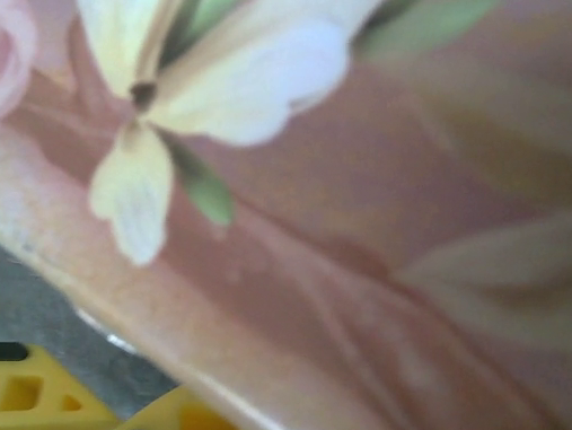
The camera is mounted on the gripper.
> What distance separates the surface at (0, 314) from the surface at (295, 173)?
26.8 cm.
> Which of the surface at (58, 318) and the surface at (309, 194) is the camera farther from?
The surface at (58, 318).
> Determine the distance from the surface at (309, 59) to the surface at (440, 406).
3.5 cm.
> Compute the depth of the surface at (440, 406) in camera coordinates.
3.8 cm.
> what is distance of the surface at (314, 377) to the camera
4.1 cm.
> So how far is the surface at (309, 194) from the surface at (314, 377)?
1.8 cm.
